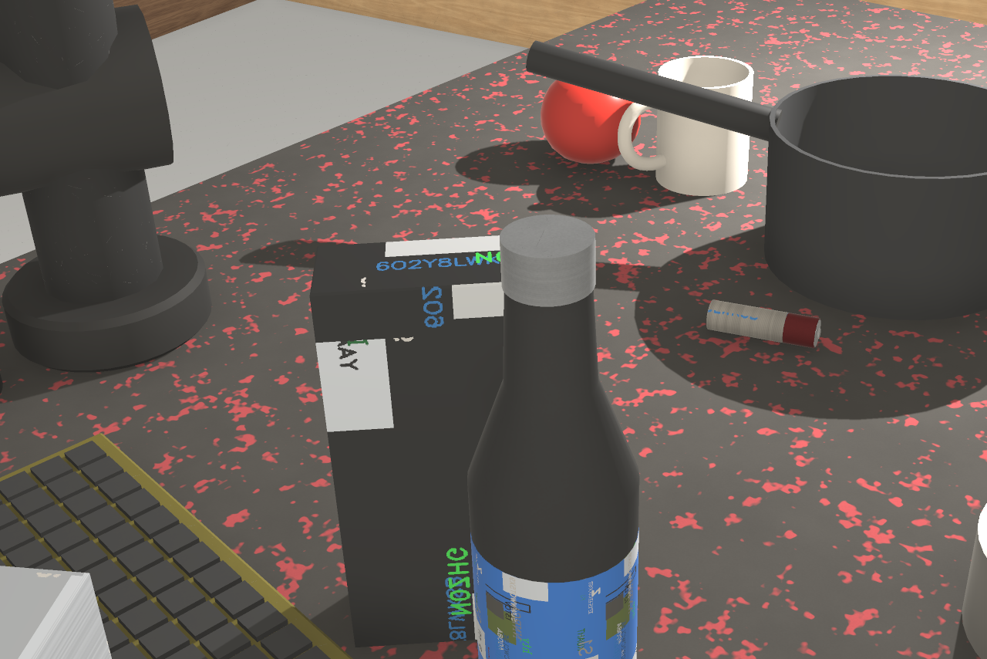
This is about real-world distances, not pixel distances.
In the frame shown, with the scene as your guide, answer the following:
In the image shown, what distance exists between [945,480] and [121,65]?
49.2 centimetres

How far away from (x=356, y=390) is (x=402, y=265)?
0.052 metres

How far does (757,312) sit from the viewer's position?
785 mm

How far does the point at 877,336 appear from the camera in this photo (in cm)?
79.0

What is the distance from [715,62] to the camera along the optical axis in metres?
0.980

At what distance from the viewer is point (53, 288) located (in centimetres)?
79.8

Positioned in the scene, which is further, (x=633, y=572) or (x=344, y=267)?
(x=344, y=267)

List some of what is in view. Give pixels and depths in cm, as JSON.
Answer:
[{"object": "mug", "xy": [692, 143], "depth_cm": 94.8}, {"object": "box", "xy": [408, 423], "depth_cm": 52.5}]

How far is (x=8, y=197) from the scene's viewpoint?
326.1cm

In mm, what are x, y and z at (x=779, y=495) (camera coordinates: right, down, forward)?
(144, 84, 665)

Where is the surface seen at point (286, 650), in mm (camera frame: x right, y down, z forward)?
(-88, 136, 562)

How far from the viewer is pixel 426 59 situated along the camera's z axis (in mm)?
4002

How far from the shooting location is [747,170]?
98.6cm

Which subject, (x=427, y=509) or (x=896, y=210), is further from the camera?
(x=896, y=210)

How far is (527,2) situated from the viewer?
3.975 m

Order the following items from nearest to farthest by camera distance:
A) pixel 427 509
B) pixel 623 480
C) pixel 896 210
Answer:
pixel 623 480 < pixel 427 509 < pixel 896 210

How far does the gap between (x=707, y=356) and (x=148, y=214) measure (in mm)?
347
